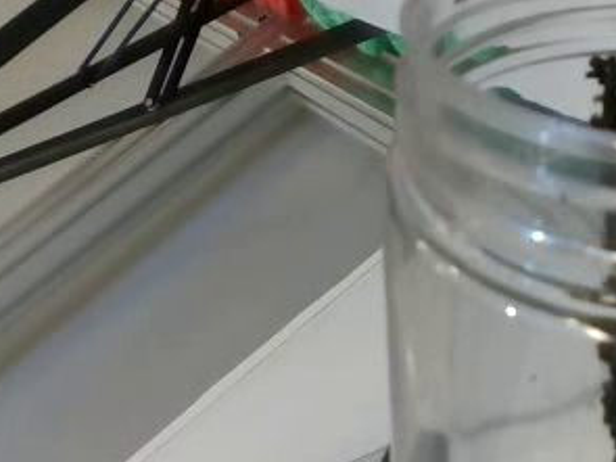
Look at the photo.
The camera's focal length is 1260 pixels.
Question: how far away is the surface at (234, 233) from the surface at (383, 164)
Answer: roughly 14.2 cm

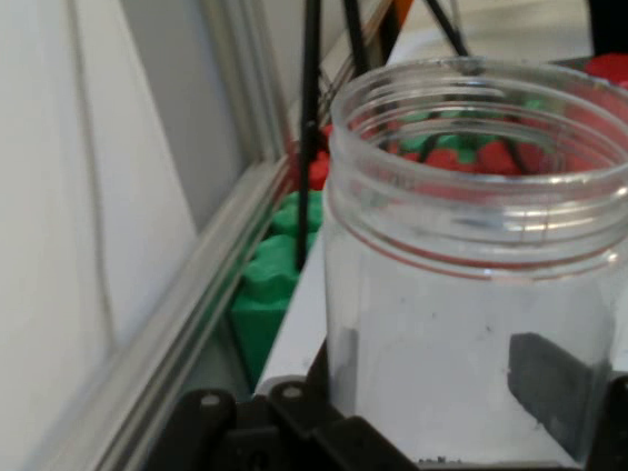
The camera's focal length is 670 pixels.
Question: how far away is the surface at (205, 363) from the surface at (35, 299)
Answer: roughly 35.0 cm

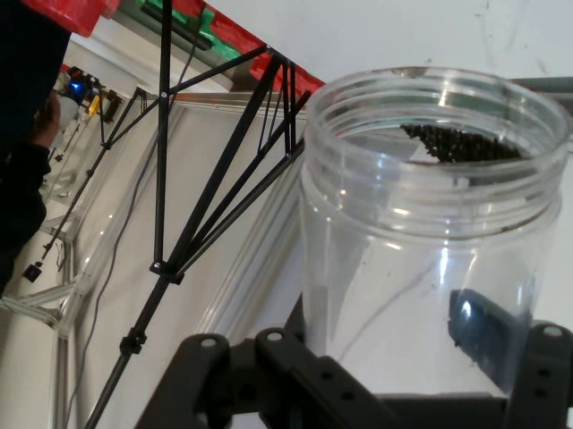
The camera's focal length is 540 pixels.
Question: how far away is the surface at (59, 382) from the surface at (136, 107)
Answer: roughly 176.6 cm

